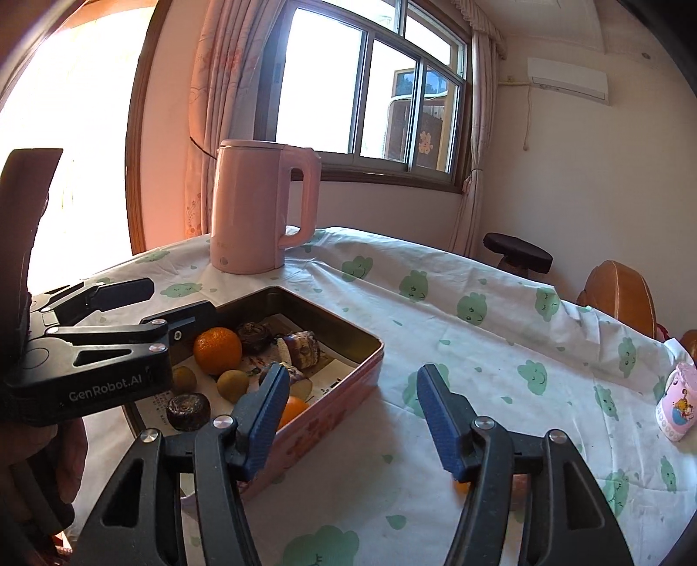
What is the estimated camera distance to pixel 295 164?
35.8 cm

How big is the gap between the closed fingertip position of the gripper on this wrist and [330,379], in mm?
112

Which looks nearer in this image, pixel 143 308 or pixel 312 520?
pixel 312 520

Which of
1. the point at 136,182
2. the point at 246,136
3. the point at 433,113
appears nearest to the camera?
the point at 136,182

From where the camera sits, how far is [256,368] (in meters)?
0.23

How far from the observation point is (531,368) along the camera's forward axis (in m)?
0.27

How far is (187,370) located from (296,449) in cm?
11.5

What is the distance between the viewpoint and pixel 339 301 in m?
0.36

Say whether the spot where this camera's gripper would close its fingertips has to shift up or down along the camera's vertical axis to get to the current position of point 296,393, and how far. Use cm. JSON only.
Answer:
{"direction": "down", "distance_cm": 3.5}

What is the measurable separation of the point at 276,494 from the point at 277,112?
128.1 cm

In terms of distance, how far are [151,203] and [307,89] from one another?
0.91m

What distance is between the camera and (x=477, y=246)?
220.9 centimetres

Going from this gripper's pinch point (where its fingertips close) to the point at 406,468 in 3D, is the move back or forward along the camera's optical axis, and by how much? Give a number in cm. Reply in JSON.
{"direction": "forward", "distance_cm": 3.1}

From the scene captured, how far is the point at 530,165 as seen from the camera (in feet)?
5.71

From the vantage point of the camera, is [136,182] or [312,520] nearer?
[312,520]

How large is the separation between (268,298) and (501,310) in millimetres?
306

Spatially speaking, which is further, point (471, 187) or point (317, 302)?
point (471, 187)

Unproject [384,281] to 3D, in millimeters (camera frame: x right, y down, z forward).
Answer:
(51, -28, 407)

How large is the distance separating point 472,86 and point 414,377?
8.171 ft

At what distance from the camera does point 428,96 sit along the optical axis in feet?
5.02

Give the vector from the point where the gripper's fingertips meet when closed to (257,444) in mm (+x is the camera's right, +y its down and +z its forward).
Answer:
(-31, 9, -57)

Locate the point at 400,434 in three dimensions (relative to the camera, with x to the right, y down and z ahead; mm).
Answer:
(38, 105, 188)

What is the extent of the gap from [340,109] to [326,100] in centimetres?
10.4

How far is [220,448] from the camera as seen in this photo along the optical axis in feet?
0.20

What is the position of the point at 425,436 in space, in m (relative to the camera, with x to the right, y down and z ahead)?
(0.059, 0.108, 0.188)

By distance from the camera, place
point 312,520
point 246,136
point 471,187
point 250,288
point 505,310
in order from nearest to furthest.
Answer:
1. point 312,520
2. point 505,310
3. point 250,288
4. point 246,136
5. point 471,187

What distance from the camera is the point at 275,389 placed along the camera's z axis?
3.87 inches
